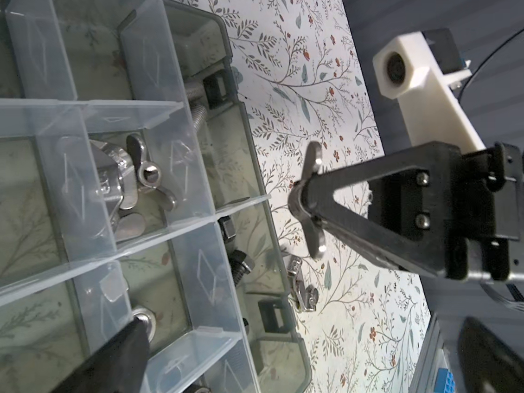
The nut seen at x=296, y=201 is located 81 mm from the end effector's fingertips.
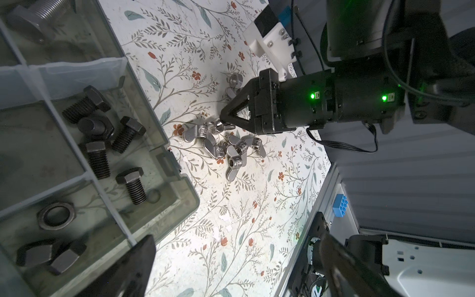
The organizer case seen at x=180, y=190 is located 124 mm from the end effector's fingertips.
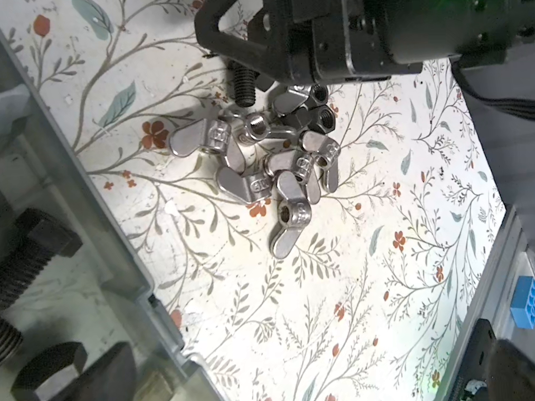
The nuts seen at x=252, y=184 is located 132 mm from the end effector's fingertips.
